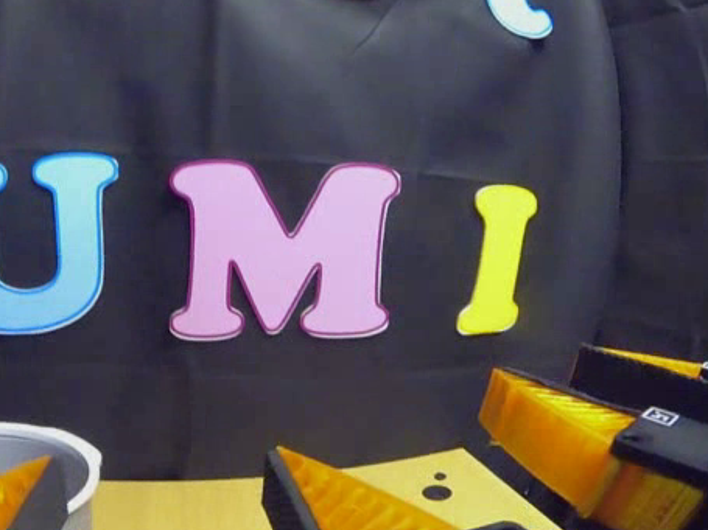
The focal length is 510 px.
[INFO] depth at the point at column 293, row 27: 58.0 cm
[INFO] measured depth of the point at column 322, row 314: 66.1 cm
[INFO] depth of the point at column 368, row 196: 65.9 cm
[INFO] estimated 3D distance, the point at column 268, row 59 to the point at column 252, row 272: 30.7 cm
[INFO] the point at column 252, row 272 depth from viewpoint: 61.0 cm
